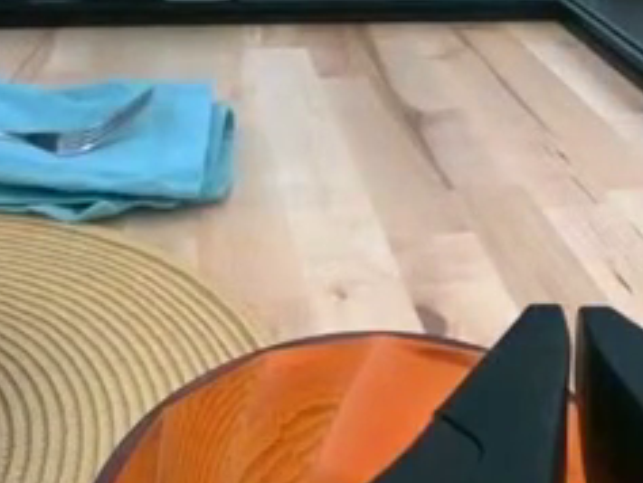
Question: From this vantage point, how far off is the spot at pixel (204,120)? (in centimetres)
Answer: roughly 49.5 centimetres

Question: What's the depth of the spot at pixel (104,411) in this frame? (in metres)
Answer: roughly 0.328 metres

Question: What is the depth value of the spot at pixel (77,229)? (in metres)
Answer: roughly 0.435 metres

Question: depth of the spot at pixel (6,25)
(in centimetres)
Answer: roughly 69.7 centimetres

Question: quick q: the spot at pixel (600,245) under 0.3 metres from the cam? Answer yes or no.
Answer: no

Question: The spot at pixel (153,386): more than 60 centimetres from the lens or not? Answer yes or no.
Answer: no

